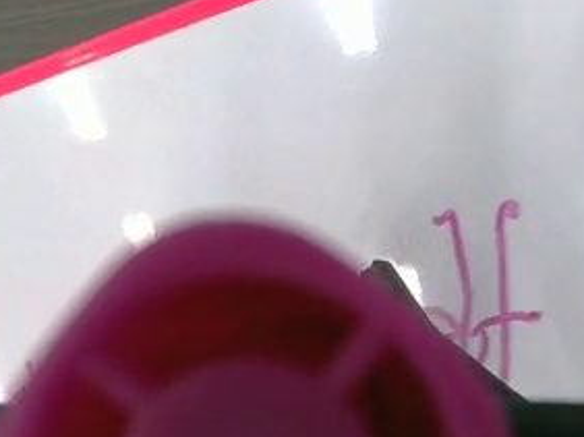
Input: Please give distance of the surface at (367, 3) from the surface at (133, 63).
A. 17.1 in
B. 2.5 in
C. 9.0 in
D. 4.7 in
Output: B. 2.5 in
Input: Where along the depth axis is the surface at (367, 3), counting from the camera?
A. 4.3 in
B. 13.9 in
C. 7.7 in
Output: C. 7.7 in
Input: What is the depth value of the surface at (502, 102)?
A. 15.9 in
B. 7.6 in
Output: B. 7.6 in
Input: What is the depth value of the surface at (266, 104)?
A. 16.3 in
B. 8.2 in
Output: B. 8.2 in
